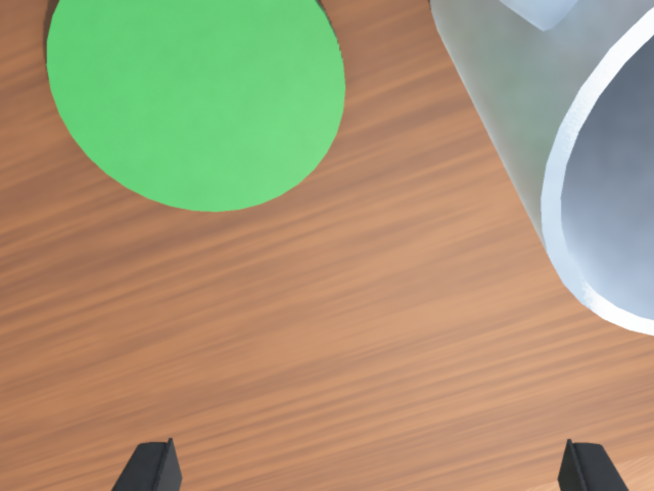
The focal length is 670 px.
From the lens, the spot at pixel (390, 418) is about 30.0 centimeters away.
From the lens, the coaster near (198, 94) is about 20.5 centimeters away.
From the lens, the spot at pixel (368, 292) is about 25.7 centimeters away.
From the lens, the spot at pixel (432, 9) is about 19.1 centimeters away.
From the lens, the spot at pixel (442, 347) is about 27.5 centimeters away.
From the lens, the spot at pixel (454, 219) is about 23.8 centimeters away.
